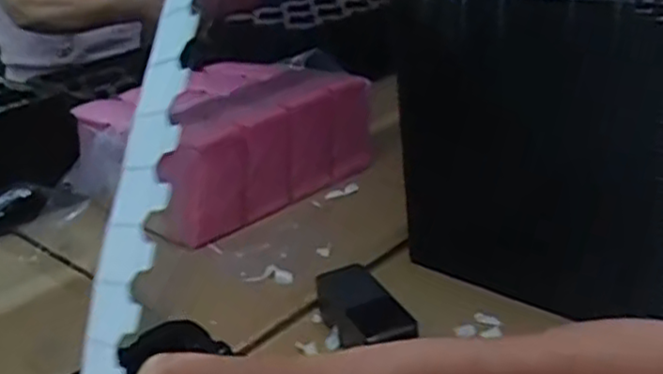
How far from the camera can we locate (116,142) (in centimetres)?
96.0

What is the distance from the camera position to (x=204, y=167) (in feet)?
2.775

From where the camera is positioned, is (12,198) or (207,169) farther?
(12,198)

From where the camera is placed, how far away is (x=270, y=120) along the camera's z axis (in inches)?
35.65

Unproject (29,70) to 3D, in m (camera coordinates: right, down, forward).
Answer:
(-0.605, -0.232, 1.416)

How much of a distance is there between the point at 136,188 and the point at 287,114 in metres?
0.680

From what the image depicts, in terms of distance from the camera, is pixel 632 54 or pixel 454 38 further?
pixel 454 38

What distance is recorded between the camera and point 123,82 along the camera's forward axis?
1.258m

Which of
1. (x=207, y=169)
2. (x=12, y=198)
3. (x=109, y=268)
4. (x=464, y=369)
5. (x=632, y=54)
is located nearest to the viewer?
(x=109, y=268)

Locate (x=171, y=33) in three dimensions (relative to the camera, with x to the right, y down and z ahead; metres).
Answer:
(-0.059, -0.057, 0.262)

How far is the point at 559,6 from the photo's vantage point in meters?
0.595

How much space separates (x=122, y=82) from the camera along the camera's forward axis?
1.261m

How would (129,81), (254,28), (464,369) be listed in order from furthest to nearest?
(254,28) → (129,81) → (464,369)

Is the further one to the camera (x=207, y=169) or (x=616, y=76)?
(x=207, y=169)

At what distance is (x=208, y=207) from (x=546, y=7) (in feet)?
1.532

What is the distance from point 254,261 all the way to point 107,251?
1.921ft

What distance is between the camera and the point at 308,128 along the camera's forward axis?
949 mm

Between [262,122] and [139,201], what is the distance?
2.162 feet

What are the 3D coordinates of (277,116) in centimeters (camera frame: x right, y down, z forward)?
(-7.0, -9.0, 91.1)

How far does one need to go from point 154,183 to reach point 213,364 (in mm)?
75

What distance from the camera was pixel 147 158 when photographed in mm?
248

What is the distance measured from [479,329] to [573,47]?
28.1cm

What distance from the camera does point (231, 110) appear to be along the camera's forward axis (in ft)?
3.035
